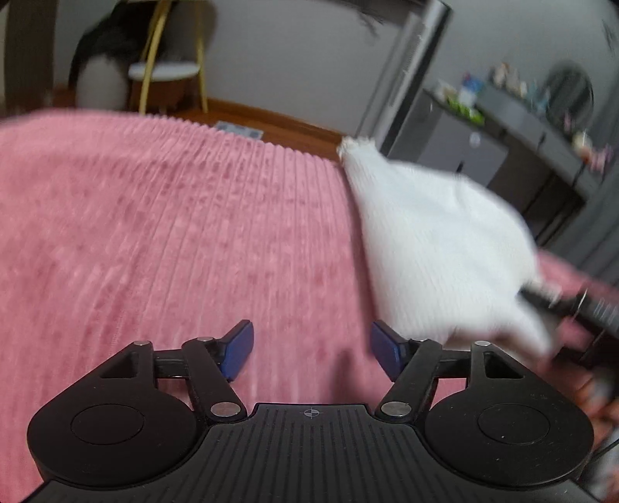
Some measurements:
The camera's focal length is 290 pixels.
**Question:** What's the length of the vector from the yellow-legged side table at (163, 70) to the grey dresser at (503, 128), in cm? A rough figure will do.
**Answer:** 158 centimeters

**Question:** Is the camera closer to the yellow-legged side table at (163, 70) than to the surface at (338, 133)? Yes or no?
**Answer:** yes

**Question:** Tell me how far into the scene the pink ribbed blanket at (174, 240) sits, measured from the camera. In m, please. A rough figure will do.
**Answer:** 0.19 meters

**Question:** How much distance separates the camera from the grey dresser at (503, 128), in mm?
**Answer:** 956 millimeters

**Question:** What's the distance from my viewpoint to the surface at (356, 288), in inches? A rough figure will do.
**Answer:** 8 inches

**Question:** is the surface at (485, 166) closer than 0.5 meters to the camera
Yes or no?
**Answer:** no

